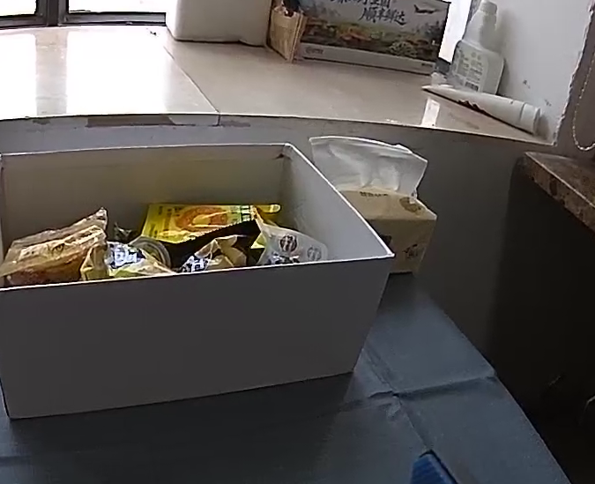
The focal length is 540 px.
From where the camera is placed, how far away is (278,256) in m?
0.45

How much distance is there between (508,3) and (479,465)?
30.75 inches

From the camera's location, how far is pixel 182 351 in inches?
14.24

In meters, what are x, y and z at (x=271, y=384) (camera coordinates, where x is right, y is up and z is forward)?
(-0.020, -0.114, 0.422)

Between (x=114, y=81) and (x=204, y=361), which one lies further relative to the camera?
(x=114, y=81)

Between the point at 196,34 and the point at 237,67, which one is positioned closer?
the point at 237,67

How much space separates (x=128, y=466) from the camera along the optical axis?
329mm

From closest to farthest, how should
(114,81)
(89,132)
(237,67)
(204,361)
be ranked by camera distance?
1. (204,361)
2. (89,132)
3. (114,81)
4. (237,67)

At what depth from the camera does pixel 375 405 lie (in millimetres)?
428

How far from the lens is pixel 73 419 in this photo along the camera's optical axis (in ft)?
1.15

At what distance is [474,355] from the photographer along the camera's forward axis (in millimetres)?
512

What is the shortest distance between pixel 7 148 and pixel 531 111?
745mm

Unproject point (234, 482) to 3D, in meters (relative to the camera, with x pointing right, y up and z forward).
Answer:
(-0.039, -0.162, 0.339)

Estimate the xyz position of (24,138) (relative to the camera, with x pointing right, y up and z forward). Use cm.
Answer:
(-27.1, 11.1, 49.2)

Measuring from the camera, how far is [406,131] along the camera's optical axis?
0.67m

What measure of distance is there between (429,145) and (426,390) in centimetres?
35.7

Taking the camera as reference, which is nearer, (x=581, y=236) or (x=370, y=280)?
(x=370, y=280)

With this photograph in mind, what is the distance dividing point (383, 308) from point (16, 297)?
36.5 cm

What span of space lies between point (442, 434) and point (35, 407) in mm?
318

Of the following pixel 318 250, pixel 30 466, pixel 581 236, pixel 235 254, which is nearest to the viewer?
pixel 30 466

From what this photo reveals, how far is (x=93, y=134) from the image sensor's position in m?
0.52

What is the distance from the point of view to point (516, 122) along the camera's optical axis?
2.660ft

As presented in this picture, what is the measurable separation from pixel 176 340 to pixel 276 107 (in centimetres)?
35.8
